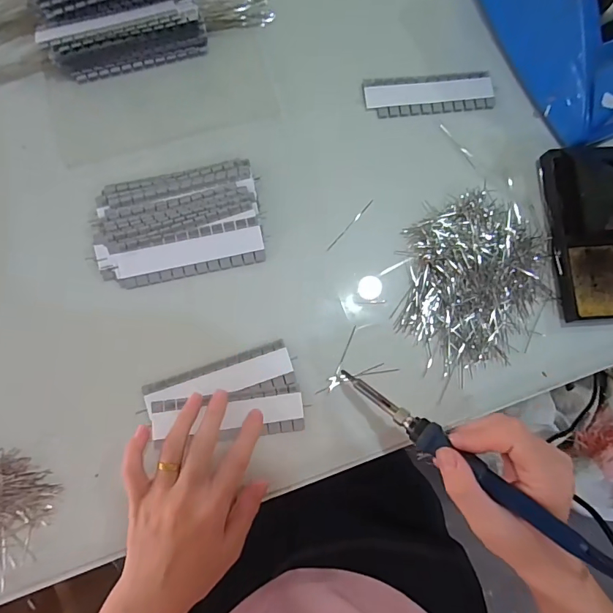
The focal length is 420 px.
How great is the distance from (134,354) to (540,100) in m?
0.45

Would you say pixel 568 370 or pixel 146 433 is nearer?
pixel 146 433

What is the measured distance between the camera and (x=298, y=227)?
38.2cm

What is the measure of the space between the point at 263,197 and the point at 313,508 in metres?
0.32

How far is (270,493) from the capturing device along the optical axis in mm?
344

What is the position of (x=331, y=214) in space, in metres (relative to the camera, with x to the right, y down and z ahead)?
(0.023, -0.085, 0.389)

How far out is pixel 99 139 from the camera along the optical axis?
1.286 feet

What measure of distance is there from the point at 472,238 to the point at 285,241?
0.17 meters

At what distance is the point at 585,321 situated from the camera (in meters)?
0.38

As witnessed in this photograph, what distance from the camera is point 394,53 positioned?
411mm

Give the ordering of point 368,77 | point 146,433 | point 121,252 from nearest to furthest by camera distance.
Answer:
1. point 146,433
2. point 121,252
3. point 368,77

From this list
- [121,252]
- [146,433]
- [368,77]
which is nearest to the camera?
[146,433]

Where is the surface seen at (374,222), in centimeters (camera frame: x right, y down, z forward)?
(6.3, -7.7, 38.9)

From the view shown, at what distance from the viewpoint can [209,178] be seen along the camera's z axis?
1.240ft

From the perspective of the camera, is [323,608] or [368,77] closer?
[323,608]

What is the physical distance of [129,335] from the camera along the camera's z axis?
370mm

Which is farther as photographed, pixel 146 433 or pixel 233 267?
pixel 233 267

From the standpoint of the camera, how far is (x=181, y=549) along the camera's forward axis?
0.30 meters

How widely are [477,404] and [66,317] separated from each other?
1.201 ft

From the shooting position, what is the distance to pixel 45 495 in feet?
1.11

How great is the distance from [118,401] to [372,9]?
0.44 metres

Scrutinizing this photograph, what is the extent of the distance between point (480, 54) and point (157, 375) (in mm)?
432

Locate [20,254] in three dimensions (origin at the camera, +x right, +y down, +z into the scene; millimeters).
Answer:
(-255, -47, 375)
